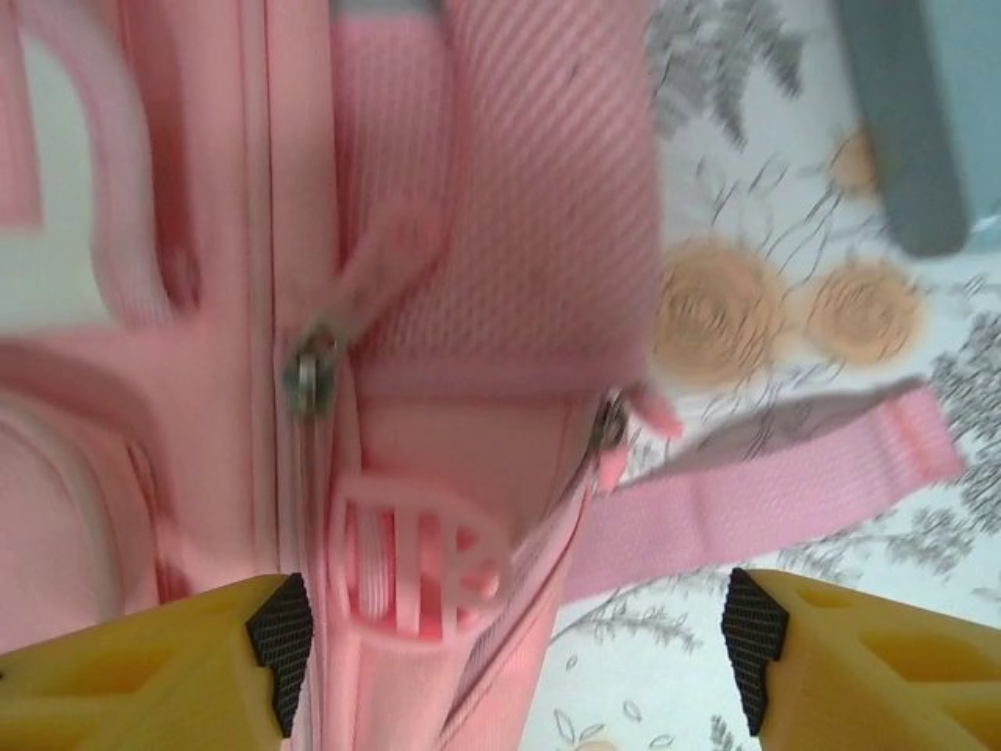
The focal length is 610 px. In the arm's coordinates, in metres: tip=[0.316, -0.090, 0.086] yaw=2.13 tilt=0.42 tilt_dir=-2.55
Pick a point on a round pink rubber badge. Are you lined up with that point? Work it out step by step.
Round pink rubber badge: pixel (423, 556)
Going straight down, the gripper lands at: (518, 553)
Gap right in the picture ≈ -0.018 m
Gap up in the picture ≈ -0.001 m
Picture right, in the arm's axes = (cos(yaw), sin(yaw)) = (cos(2.13), sin(2.13)) = (-0.531, 0.848)
Picture up, in the arm's axes = (-sin(yaw), cos(yaw)) = (-0.848, -0.531)
Move = gap right × picture right + gap up × picture up = -0.018 × (-0.531, 0.848) + (-0.001) × (-0.848, -0.531) = (0.010, -0.015) m
New position = tip + move = (0.316, -0.090) + (0.010, -0.015) = (0.326, -0.105) m
Length of the move = √(0.010² + (-0.015)²) = 0.018 m
Lined up (within 0.02 m)? 0.018 < 0.02, so yes
